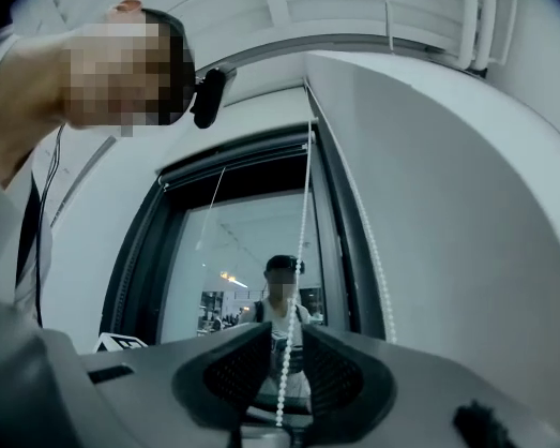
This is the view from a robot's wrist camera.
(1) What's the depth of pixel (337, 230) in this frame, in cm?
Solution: Roughly 32.7 centimeters from the viewpoint.
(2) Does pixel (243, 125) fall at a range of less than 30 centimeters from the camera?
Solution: no
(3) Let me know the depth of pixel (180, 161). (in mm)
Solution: I'd say 639 millimeters.
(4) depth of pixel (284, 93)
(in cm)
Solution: Around 83.1 centimeters.
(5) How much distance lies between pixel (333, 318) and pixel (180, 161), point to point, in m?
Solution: Somewhere around 0.795 meters.
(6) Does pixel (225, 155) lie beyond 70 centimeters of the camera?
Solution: no
